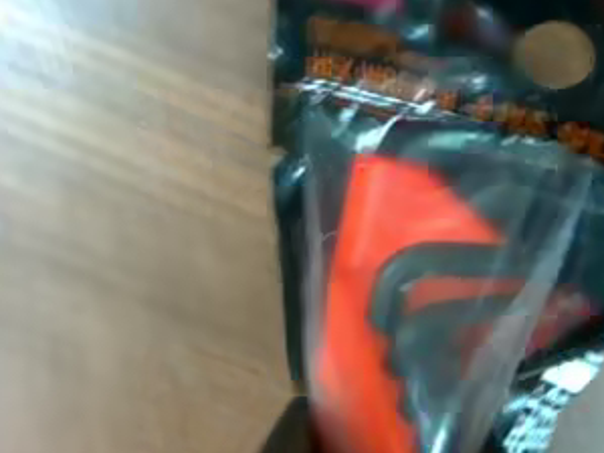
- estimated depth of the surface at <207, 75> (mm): 105
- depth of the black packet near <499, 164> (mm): 90
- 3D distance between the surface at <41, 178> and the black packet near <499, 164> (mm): 72
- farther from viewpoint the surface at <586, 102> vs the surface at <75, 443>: surface at <75, 443>
